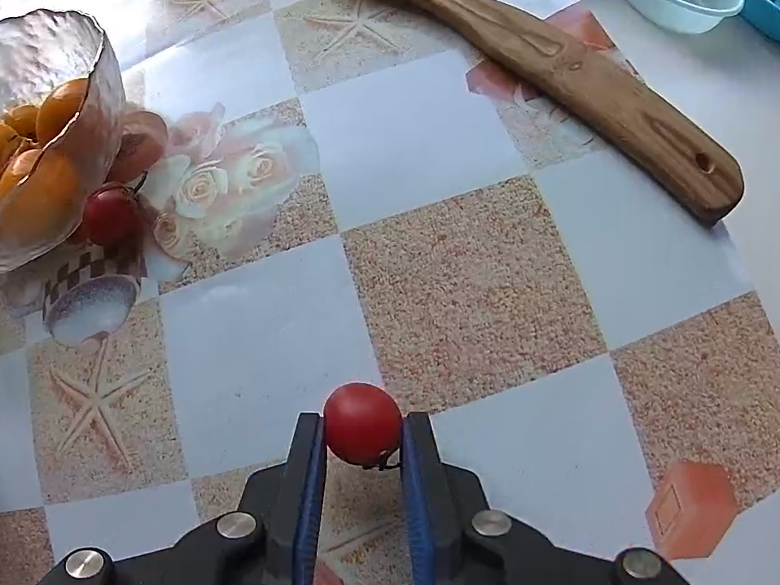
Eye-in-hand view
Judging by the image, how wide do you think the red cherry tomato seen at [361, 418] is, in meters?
0.018 meters
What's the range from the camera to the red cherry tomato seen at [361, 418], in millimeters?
114 millimeters
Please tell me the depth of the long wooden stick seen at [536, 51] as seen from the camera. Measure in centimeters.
15.7 centimeters
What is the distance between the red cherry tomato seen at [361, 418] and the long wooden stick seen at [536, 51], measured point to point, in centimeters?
14.1 centimeters
